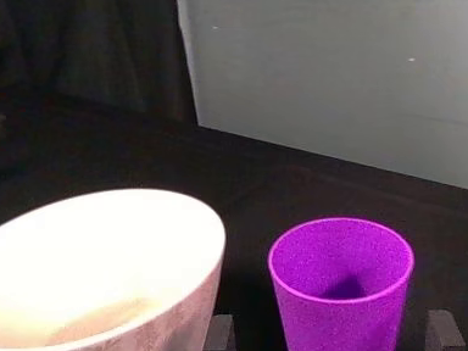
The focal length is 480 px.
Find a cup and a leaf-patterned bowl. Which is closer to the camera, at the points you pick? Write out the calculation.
Cup: pixel (340, 272), depth ~ 24.9 cm
Leaf-patterned bowl: pixel (88, 291), depth ~ 28.7 cm
Comparison: 24.9 < 28.7
Closer to the camera: cup
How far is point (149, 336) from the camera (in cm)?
19.1
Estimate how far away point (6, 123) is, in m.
0.65
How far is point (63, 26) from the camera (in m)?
0.83
